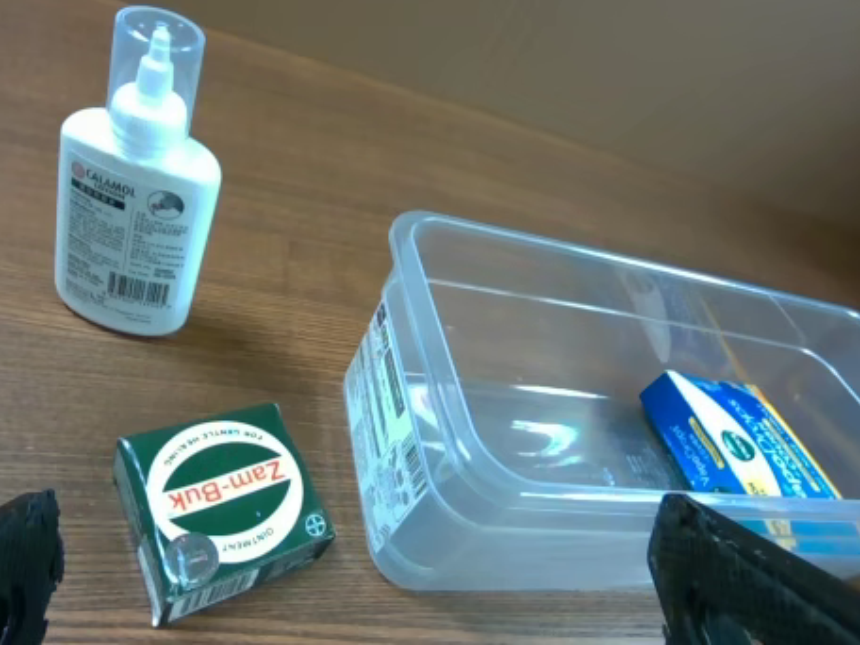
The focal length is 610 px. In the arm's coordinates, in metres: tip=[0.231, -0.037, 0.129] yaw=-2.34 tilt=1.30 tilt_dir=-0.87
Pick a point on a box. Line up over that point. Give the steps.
Box: at (231, 525)
Going straight down, the gripper lands: below the image
Offset right in the image ≈ -0.004 m
Offset up in the image ≈ 0.056 m
Image right, in the arm's axes = (cos(yaw), sin(yaw)) = (cos(-2.34), sin(-2.34)) = (-0.696, -0.718)
Image up, in the arm's axes = (-sin(yaw), cos(yaw)) = (0.718, -0.696)
Move = offset right × image right + offset up × image up = -0.004 × (-0.696, -0.718) + 0.056 × (0.718, -0.696) = (0.043, -0.036) m
New position = tip + move = (0.231, -0.037) + (0.043, -0.036) = (0.274, -0.073) m
Distance to move = √(0.043² + (-0.036)²) = 0.056 m
Already lined up (within 0.02 m)? 0.056 ≥ 0.02, so no
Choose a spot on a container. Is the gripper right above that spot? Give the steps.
Container: at (532, 327)
Going straight down, the gripper lands: below the image
Offset right in the image ≈ 0.130 m
Offset up in the image ≈ 0.180 m
Image right, in the arm's axes = (cos(yaw), sin(yaw)) = (cos(-2.34), sin(-2.34)) = (-0.696, -0.718)
Image up, in the arm's axes = (-sin(yaw), cos(yaw)) = (0.718, -0.696)
Move = offset right × image right + offset up × image up = 0.130 × (-0.696, -0.718) + 0.180 × (0.718, -0.696) = (0.039, -0.219) m
New position = tip + move = (0.231, -0.037) + (0.039, -0.219) = (0.270, -0.256) m
Distance to move = √(0.039² + (-0.219)²) = 0.222 m
Lined up (within 0.02 m)? 0.222 ≥ 0.02, so no
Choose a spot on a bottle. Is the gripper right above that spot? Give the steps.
Bottle: at (138, 174)
Going straight down, the gripper lands: below the image
Offset right in the image ≈ -0.068 m
Offset up in the image ≈ 0.150 m
Image right, in the arm's axes = (cos(yaw), sin(yaw)) = (cos(-2.34), sin(-2.34)) = (-0.696, -0.718)
Image up, in the arm's axes = (-sin(yaw), cos(yaw)) = (0.718, -0.696)
Move = offset right × image right + offset up × image up = -0.068 × (-0.696, -0.718) + 0.150 × (0.718, -0.696) = (0.155, -0.056) m
New position = tip + move = (0.231, -0.037) + (0.155, -0.056) = (0.386, -0.093) m
Distance to move = √(0.155² + (-0.056)²) = 0.165 m
Lined up (within 0.02 m)? 0.165 ≥ 0.02, so no
